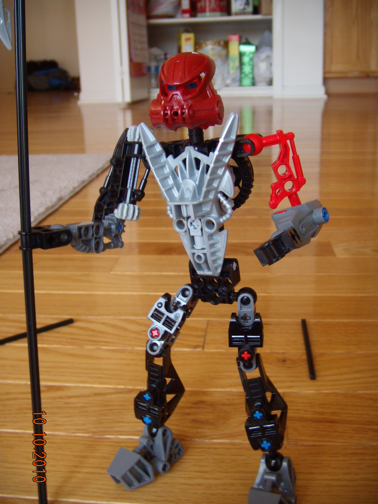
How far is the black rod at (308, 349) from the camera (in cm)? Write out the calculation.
Edges: (303, 318), (313, 379)
Physical size: about 5.0 cm
Size in the image = sqrt((313 - 303)^2 + (379 - 318)^2) = 62 px
Focal length: about 550 px
Distance from the camera = focal length * physical size / size in the image = 550 * 5.0 / 62 = 44.4 cm
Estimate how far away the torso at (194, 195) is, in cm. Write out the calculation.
Edges: (141, 123), (218, 275)
Physical size: about 8.2 cm
Size in the image = sqrt((218 - 141)^2 + (275 - 123)^2) = 170 px
Distance from the camera = focal length * physical size / size in the image = 550 * 8.2 / 170 = 26.5 cm
